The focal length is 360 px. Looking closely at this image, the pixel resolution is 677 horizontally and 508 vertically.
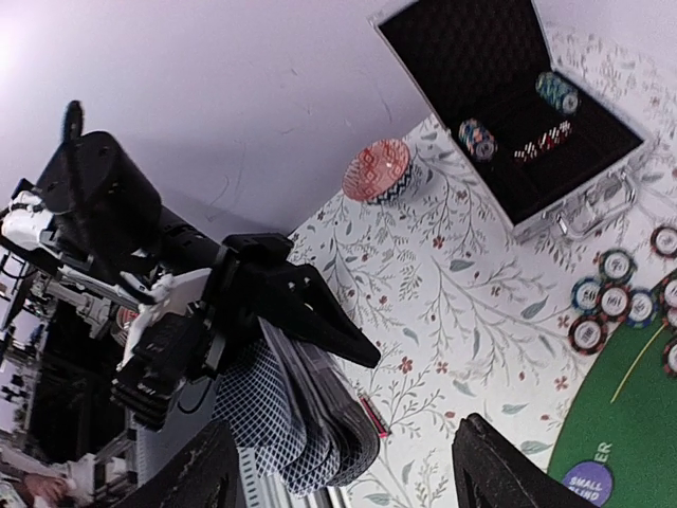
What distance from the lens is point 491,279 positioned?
1.264ft

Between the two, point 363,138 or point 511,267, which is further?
point 363,138

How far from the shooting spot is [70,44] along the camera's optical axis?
387 millimetres

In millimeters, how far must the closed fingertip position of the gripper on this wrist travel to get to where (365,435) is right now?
50

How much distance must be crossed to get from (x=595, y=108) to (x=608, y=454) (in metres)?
0.40

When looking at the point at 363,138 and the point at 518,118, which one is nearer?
the point at 518,118

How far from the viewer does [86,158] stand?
0.531 ft

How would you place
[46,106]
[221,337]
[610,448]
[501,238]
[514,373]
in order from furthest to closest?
1. [46,106]
2. [501,238]
3. [514,373]
4. [610,448]
5. [221,337]

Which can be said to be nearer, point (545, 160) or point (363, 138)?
point (545, 160)

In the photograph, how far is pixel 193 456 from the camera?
7.0 centimetres

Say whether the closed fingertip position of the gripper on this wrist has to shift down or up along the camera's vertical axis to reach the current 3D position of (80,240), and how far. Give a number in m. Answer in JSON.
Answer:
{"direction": "up", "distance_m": 0.059}

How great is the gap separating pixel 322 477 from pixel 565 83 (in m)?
0.53

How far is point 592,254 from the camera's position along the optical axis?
31.8 centimetres

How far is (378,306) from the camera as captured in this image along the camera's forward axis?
47.0 cm

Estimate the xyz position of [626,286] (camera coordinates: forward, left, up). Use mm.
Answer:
(276, -281, -33)

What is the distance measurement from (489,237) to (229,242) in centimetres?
33.0

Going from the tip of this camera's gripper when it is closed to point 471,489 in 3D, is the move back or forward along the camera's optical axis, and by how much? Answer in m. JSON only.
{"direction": "back", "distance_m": 0.017}

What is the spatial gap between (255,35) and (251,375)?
0.51 m

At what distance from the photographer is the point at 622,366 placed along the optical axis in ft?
0.82

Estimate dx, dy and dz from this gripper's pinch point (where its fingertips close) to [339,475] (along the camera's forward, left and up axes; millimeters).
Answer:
(42, 2, -44)

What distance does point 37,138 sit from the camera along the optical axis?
0.45m

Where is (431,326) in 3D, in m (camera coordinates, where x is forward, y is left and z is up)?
(0.406, -0.106, -0.086)

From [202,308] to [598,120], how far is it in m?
0.47

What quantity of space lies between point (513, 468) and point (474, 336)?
12.90 inches

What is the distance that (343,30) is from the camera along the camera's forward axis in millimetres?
518

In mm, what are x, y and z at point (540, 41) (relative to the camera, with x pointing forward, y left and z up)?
(390, -278, 292)

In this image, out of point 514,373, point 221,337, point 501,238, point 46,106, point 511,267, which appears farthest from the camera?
point 46,106
